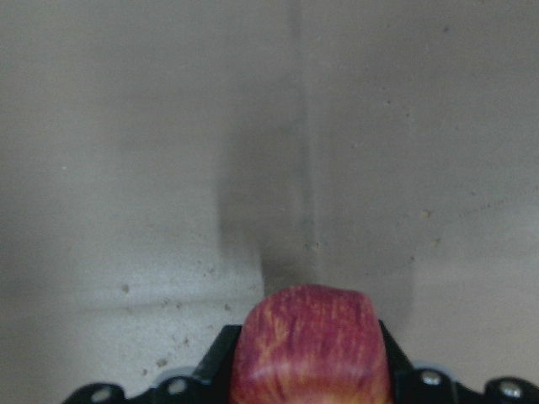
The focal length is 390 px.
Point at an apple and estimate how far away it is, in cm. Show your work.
Position in the image: (312, 348)
Opposite edges: (237, 344), (383, 344)
Apparent size = 383 - 237 = 146 px
Real size ~ 4.7 cm
Distance = focal length * real size / apparent size = 390 * 4.7 / 146 = 12.6 cm
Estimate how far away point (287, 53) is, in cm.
16.2
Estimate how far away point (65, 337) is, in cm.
18.0
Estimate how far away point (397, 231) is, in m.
0.17
